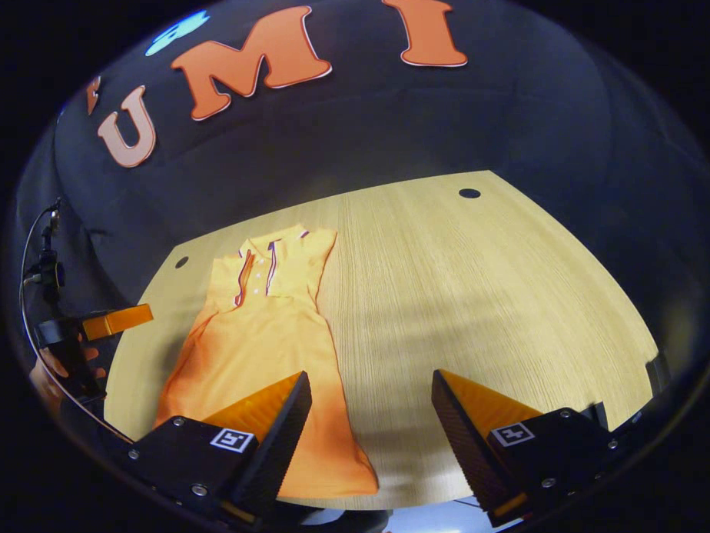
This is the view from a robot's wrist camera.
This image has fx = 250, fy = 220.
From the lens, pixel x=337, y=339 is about 309 mm away.
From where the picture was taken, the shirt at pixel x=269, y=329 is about 343 mm away.
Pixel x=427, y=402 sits 215 mm from the camera.
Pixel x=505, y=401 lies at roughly 86 mm from the camera.
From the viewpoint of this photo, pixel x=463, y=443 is 71 mm away.
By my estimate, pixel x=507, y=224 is 413 mm from the camera.
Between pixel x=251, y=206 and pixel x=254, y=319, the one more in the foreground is pixel x=254, y=319.
